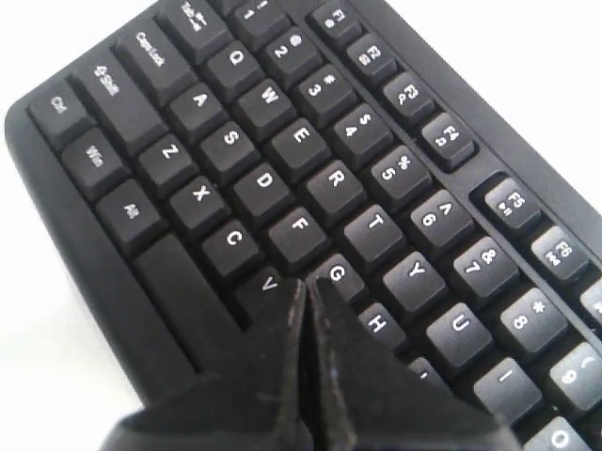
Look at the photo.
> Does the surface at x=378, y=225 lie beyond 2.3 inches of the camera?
yes
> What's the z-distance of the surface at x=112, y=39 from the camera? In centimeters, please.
16.8 centimeters
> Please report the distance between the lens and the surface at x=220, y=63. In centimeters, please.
15.9 centimeters
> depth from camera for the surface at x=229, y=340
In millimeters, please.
138 millimeters
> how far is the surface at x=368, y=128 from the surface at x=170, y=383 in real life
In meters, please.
0.100 meters
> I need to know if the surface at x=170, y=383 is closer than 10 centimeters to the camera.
no
